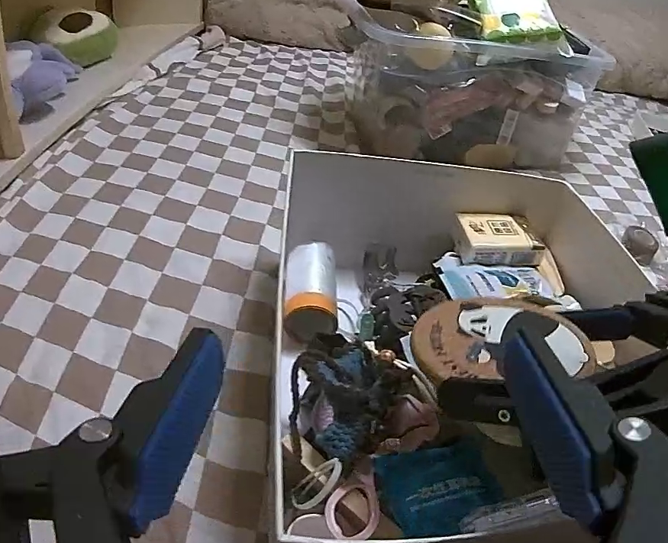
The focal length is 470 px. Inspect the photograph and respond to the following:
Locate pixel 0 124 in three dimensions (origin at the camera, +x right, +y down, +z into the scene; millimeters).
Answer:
(-396, -157, 429)

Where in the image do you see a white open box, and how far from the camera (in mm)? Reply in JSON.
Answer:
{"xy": [430, 179], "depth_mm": 393}

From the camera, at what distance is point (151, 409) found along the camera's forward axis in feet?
0.28

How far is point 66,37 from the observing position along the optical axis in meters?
0.63

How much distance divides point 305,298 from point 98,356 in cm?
16.4

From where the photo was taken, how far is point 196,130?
61.9cm

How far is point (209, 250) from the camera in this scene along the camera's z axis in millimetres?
434

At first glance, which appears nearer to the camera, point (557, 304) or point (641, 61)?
point (557, 304)

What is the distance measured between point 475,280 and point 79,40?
2.423 feet

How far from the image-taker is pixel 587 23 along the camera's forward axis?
3.149 feet

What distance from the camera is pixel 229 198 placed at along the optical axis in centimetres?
50.6

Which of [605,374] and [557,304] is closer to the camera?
[605,374]

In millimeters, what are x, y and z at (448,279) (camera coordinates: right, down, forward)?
(90, 7, 365)

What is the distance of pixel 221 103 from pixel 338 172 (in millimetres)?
404

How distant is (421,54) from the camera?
520 mm

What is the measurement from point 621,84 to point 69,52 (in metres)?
1.24

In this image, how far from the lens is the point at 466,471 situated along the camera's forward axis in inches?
9.63

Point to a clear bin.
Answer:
(479, 87)

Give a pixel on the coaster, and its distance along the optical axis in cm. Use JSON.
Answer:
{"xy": [465, 342], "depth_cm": 22.1}

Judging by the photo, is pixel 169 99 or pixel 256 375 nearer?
pixel 256 375
